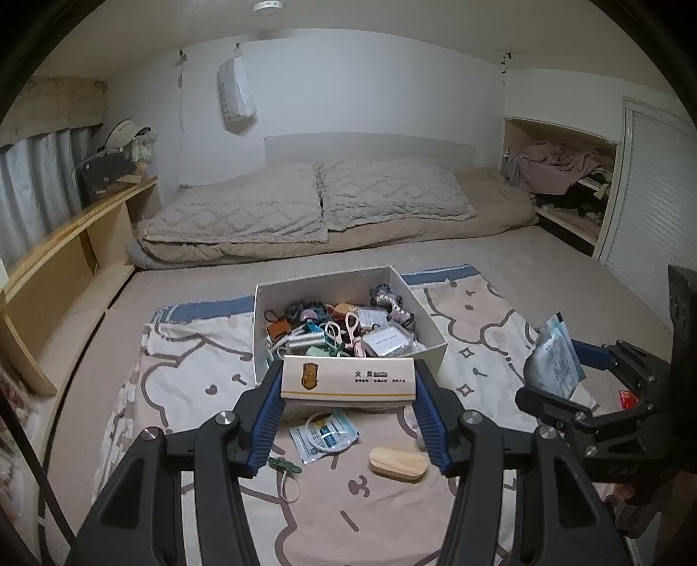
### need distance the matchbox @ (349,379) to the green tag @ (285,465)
approximately 332 millimetres

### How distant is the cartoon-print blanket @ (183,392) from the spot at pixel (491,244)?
approximately 1183 millimetres

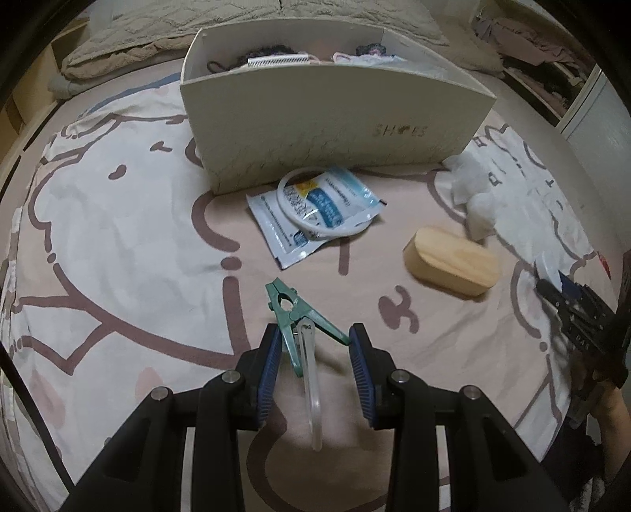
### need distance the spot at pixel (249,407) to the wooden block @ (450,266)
approximately 161 millimetres

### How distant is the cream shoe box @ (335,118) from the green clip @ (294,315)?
approximately 150 millimetres

